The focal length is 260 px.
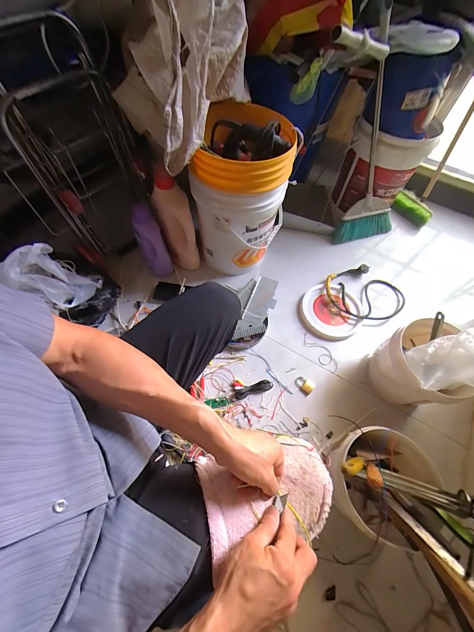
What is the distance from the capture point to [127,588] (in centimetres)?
30.3

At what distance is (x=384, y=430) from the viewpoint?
65.0 cm

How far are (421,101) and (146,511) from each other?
1.236 meters

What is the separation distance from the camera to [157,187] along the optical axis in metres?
0.846

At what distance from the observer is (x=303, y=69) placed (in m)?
0.737

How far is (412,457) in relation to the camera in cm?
66.6

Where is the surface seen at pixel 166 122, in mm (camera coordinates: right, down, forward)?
(-149, -411, 559)

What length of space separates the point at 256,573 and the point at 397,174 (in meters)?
1.252

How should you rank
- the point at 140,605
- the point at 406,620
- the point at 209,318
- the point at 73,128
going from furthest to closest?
1. the point at 73,128
2. the point at 406,620
3. the point at 209,318
4. the point at 140,605

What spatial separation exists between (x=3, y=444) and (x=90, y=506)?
0.105m

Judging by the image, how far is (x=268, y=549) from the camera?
0.315 m

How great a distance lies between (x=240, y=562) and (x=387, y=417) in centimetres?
67.1

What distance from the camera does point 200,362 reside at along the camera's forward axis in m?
0.512

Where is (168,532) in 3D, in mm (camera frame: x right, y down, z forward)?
(-87, 273, 332)

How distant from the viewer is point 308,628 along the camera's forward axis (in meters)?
0.573

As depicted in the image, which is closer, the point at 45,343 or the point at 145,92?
the point at 45,343

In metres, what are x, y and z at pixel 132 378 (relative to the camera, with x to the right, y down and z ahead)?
(-0.137, 0.082, 0.345)

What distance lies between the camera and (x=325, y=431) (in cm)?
77.9

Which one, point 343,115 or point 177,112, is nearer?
point 177,112

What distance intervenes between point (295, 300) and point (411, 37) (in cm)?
78.3

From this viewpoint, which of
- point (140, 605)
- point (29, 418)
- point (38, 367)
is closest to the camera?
point (29, 418)

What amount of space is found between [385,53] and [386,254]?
44.86 inches

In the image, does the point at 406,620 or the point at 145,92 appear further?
the point at 406,620
